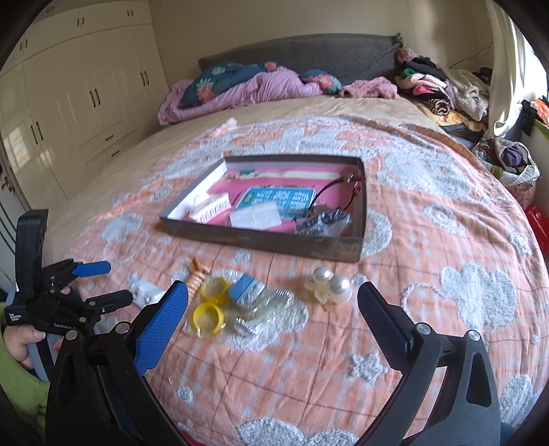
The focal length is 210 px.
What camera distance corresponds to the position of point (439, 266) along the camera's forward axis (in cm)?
19.3

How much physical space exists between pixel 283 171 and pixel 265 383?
1.230 ft

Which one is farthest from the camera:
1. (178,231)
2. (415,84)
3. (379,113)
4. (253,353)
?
(415,84)

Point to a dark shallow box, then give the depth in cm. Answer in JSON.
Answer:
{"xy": [261, 238], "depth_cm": 25.5}

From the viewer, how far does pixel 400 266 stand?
0.208 meters

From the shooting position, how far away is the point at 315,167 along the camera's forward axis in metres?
0.404

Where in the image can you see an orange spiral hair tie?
(196, 280)

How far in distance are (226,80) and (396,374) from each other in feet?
5.718

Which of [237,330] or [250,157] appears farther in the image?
[250,157]

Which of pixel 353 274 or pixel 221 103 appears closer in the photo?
pixel 353 274

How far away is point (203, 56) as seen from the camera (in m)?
1.850

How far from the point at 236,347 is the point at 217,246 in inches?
5.76

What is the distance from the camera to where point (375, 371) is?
13.6 cm

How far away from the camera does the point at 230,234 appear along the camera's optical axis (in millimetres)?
269

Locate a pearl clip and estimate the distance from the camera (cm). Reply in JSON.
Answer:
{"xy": [331, 286], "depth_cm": 19.0}

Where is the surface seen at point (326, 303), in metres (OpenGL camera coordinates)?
(0.057, -0.083, -0.207)

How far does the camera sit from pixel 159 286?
255 mm

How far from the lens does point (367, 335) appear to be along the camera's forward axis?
0.545 ft

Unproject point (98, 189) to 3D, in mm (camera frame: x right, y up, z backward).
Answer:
(-769, 156, -686)

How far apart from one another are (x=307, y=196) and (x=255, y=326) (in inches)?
8.82

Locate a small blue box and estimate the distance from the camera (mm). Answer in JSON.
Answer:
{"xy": [245, 286], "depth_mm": 199}
